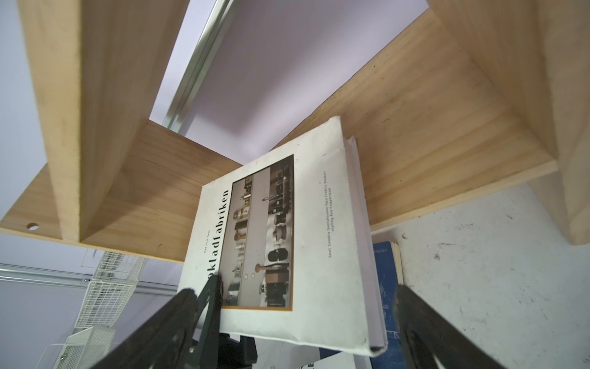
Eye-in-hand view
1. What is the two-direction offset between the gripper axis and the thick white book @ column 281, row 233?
Go 0.7 cm to the left and 4.9 cm down.
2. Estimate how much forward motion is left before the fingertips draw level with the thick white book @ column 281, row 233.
It's 9.7 cm.
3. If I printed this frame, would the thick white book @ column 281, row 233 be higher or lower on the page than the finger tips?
The thick white book @ column 281, row 233 is higher in the frame.
